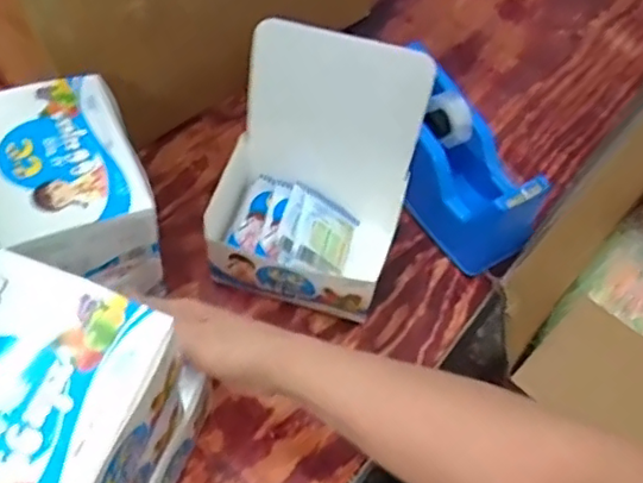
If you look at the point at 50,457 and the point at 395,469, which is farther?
the point at 395,469

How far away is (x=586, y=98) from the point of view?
2.559ft

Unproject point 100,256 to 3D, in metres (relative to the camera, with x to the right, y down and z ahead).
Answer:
(-0.159, 0.011, 0.486)

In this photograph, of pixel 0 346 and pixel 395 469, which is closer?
pixel 0 346

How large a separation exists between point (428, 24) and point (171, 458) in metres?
0.605

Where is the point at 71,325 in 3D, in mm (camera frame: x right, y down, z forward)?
(-124, 42, 336)

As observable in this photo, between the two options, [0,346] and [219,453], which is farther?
[219,453]

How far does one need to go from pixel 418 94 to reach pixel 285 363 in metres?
0.229

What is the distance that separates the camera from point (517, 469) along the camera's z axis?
0.368 m

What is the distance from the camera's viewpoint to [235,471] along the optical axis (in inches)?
20.64

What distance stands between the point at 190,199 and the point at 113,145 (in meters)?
0.154

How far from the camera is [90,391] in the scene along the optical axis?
12.69 inches

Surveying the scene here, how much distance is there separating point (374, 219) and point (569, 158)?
0.257 meters

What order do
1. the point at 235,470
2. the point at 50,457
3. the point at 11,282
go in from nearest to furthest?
the point at 50,457 → the point at 11,282 → the point at 235,470

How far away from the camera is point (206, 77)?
831 millimetres

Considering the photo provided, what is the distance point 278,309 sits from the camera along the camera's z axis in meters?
0.602

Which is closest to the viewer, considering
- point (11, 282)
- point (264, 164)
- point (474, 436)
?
point (11, 282)

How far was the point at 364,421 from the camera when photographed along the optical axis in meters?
0.422

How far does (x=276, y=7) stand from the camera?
855mm

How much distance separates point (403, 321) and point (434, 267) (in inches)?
2.45

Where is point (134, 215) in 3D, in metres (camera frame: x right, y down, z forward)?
(-0.131, -0.018, 0.475)

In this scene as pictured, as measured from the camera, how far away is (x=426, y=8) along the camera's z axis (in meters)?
0.844

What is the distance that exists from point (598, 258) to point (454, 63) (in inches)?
11.02
